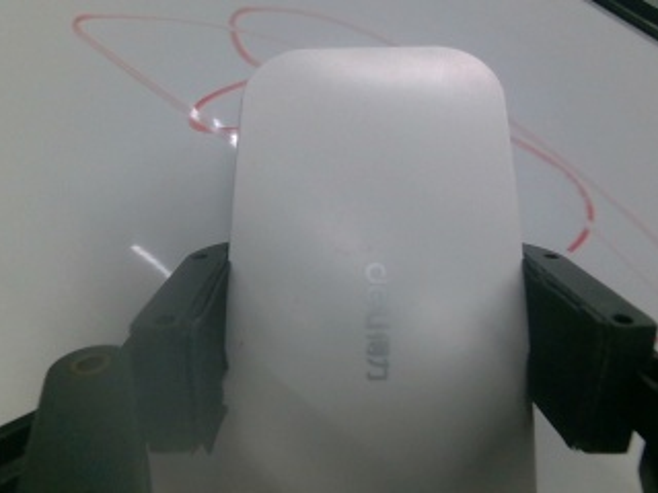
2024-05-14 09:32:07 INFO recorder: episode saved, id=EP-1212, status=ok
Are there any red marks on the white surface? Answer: Yes, there are red curved lines on it.
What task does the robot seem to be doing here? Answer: Wiping red marker off a whiteboard.
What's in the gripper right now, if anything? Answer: A pale grey rounded block, likely a board eraser.
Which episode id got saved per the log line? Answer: EP-1212
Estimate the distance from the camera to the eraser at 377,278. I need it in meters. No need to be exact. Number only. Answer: 0.09
